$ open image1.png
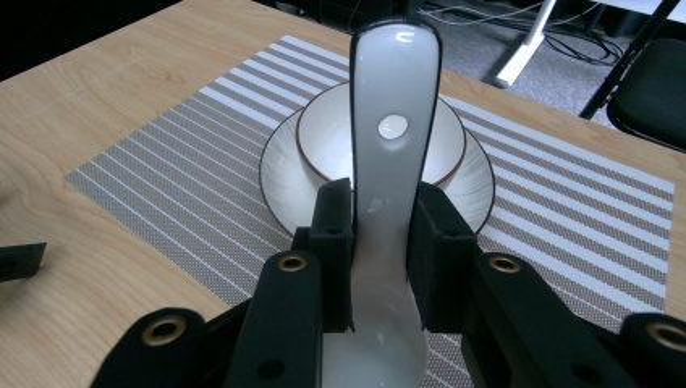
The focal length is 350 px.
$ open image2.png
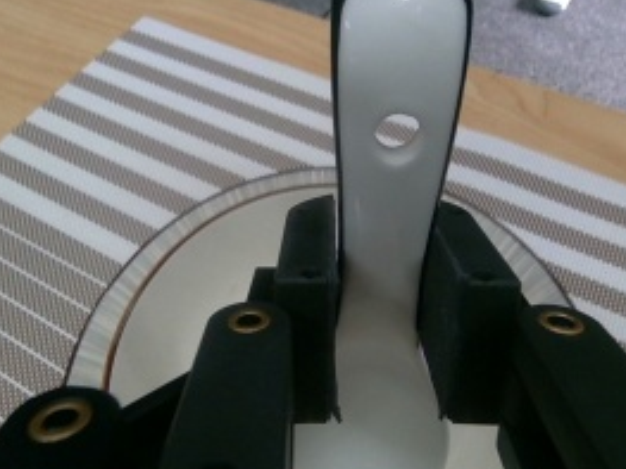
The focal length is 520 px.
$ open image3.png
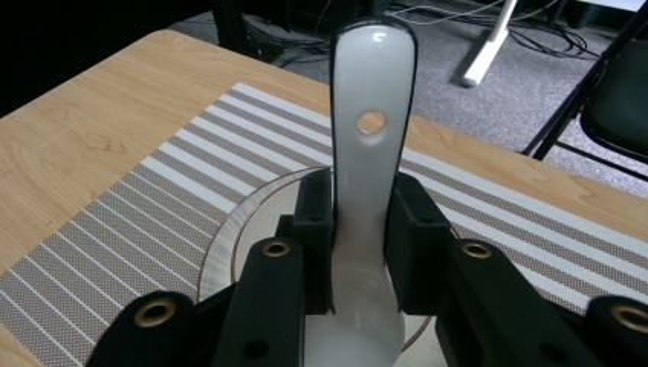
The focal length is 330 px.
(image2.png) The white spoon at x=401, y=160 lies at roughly 3.3 inches from the camera.
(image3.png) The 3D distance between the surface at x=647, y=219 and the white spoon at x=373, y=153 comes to 12.7 inches.
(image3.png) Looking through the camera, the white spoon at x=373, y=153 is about 3.4 inches away.
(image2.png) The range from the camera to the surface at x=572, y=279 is 8.7 inches.
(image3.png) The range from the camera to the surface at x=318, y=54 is 58.0 inches.
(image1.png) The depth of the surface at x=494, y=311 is 2.5 inches.
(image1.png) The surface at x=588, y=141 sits 13.5 inches from the camera.
